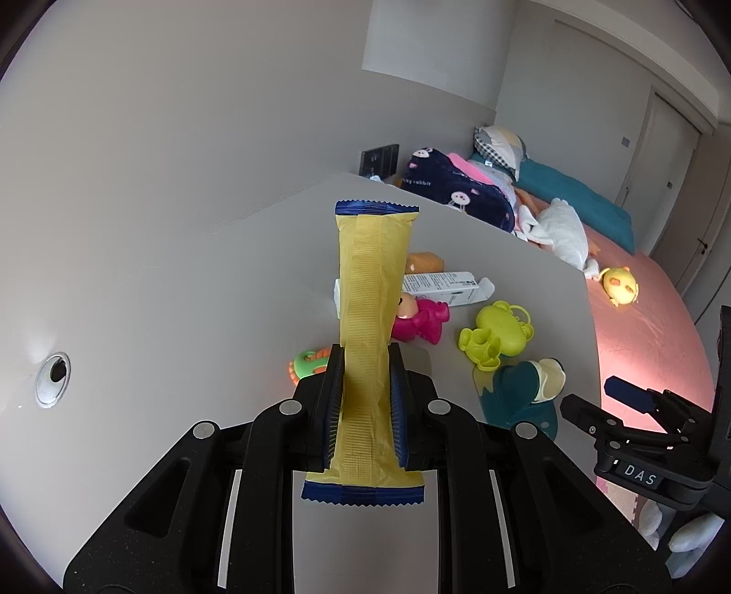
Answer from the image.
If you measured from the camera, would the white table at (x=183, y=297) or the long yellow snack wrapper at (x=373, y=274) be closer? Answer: the long yellow snack wrapper
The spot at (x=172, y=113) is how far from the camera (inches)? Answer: 7.4 inches
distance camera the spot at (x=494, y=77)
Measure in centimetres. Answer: 153.9 centimetres
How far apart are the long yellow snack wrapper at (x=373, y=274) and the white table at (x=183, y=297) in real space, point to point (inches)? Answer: 8.3 inches
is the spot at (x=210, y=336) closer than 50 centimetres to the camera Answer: yes
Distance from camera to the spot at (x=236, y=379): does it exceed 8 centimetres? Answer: yes
